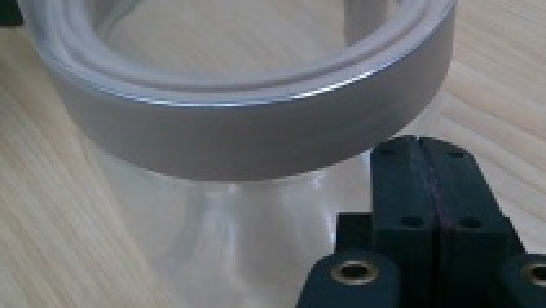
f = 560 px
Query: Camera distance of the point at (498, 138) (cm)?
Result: roughly 19.5 cm
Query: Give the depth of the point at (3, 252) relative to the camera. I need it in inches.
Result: roughly 7.4 in
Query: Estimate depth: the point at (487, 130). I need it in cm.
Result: roughly 19.8 cm
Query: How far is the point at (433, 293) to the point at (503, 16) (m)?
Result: roughly 0.204 m
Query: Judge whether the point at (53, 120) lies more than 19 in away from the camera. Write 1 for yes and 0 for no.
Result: 0
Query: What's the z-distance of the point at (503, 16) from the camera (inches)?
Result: roughly 9.7 in
